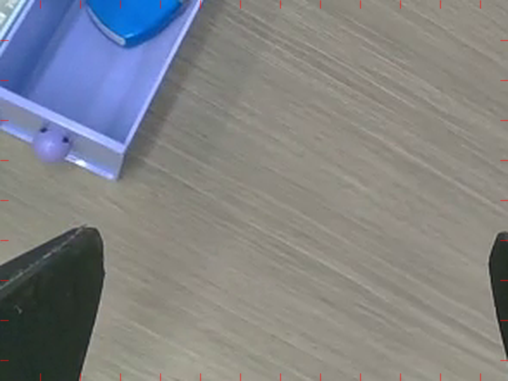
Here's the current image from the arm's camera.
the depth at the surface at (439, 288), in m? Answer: 0.422 meters
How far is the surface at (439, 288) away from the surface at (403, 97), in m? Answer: 0.127 meters
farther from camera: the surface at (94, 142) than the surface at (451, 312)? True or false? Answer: false
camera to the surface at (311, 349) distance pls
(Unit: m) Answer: 0.400 meters
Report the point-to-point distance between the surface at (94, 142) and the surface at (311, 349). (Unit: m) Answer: 0.175 meters
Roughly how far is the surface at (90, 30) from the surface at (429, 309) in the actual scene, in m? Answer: 0.269 meters
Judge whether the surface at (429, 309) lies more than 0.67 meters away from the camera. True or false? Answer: false
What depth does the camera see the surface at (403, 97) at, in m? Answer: 0.442 meters
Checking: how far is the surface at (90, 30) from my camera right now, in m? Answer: 0.409 meters
